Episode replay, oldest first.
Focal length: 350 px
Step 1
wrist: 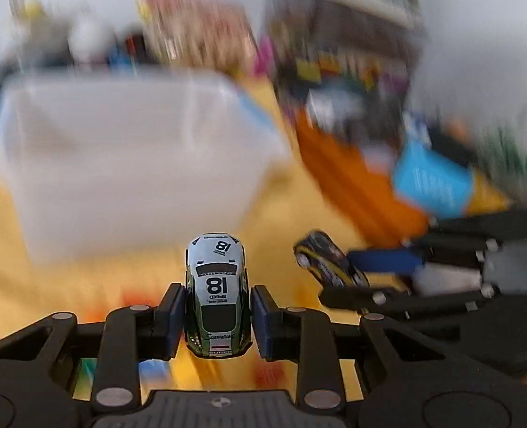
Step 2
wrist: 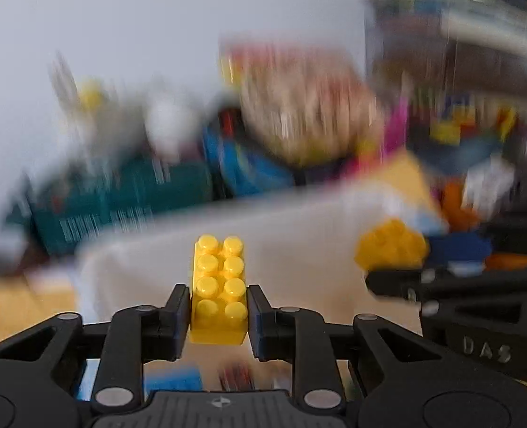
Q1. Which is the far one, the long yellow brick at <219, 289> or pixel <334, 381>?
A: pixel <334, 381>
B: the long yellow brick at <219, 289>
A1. B: the long yellow brick at <219, 289>

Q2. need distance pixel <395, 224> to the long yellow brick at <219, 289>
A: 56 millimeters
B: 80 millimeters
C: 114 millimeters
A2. C: 114 millimeters

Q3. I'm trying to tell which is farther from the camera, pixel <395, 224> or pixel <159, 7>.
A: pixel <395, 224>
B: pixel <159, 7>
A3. B: pixel <159, 7>

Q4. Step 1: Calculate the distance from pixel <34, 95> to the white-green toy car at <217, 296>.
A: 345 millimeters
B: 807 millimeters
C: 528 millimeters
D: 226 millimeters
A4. A: 345 millimeters

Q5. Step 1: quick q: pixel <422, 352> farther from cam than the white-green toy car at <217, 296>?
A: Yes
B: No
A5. B: No

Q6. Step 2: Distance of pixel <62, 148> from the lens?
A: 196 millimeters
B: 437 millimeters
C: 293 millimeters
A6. B: 437 millimeters

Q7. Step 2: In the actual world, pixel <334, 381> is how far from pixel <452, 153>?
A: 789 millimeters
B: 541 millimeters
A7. B: 541 millimeters

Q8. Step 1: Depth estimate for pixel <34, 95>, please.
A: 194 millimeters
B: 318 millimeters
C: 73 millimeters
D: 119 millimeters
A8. B: 318 millimeters

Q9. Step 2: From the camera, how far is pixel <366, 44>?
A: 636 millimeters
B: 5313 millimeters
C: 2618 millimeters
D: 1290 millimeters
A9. A: 636 millimeters

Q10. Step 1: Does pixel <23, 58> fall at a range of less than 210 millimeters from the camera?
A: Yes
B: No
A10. B: No

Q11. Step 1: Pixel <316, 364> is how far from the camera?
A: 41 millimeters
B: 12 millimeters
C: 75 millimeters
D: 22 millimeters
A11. C: 75 millimeters

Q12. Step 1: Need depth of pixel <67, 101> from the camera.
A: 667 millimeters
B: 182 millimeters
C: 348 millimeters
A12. C: 348 millimeters

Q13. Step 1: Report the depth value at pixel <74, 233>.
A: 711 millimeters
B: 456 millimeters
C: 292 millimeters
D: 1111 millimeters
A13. C: 292 millimeters

